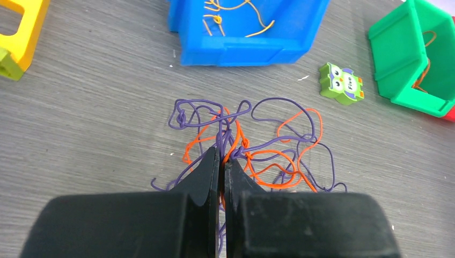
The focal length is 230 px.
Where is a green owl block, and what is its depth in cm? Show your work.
Position in the image: (342, 84)
Endpoints: (336, 100), (346, 68)
Size in the image = sqrt((346 - 336)^2 + (100 - 68)^2) = 34 px
Physical size ≈ 5.3 cm
Distance from the camera = focal length * physical size / size in the image = 230 * 5.3 / 34 = 35.9 cm
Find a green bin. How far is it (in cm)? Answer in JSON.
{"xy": [398, 40], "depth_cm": 37.3}
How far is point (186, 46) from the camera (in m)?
0.217
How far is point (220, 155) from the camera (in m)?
0.132
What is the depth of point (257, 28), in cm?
32.8
